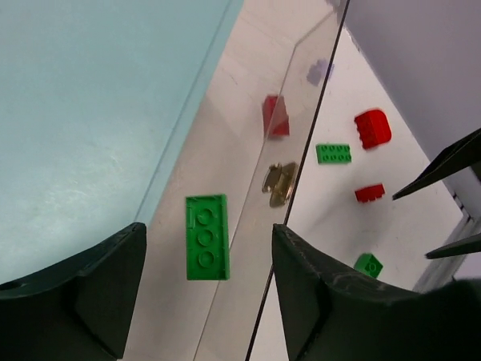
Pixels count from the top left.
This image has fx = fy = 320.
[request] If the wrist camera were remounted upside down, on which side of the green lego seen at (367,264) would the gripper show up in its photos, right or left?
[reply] Right.
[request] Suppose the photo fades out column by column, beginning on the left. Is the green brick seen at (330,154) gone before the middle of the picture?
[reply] No.
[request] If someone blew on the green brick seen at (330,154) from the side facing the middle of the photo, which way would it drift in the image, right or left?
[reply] Right.
